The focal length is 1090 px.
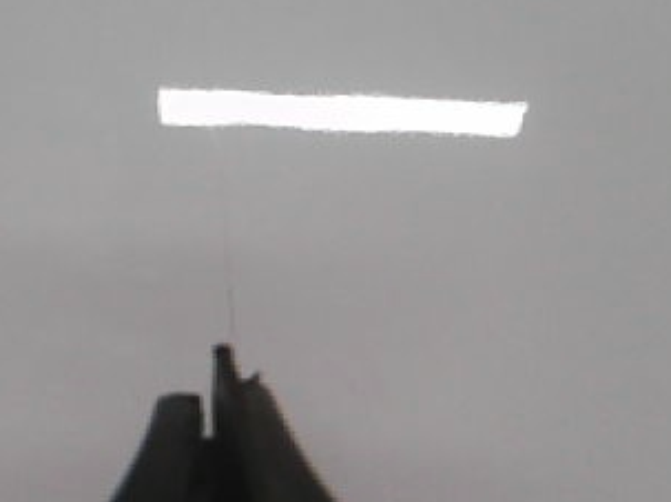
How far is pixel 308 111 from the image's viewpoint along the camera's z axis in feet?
1.049

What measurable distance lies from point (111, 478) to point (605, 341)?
0.492 feet

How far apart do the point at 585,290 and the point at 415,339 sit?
0.051 m

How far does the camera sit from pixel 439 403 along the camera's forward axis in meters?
0.329

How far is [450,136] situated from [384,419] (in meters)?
0.085

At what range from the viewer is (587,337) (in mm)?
331

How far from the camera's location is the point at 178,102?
1.039 ft

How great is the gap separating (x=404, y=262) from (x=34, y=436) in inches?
4.79

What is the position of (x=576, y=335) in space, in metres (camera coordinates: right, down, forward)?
(0.069, 0.024, 0.330)

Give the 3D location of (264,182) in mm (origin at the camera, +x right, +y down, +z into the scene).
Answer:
(-21, -20, 321)

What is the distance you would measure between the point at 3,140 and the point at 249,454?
240 millimetres

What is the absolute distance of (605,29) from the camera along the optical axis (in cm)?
32.4

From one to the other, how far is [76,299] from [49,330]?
0.040ft

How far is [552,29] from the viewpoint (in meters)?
0.323

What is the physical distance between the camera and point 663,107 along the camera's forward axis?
0.327 m

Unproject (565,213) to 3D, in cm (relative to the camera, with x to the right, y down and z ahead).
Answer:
(6.6, -1.1, 32.7)

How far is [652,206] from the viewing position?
1.080ft

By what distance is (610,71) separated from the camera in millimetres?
325
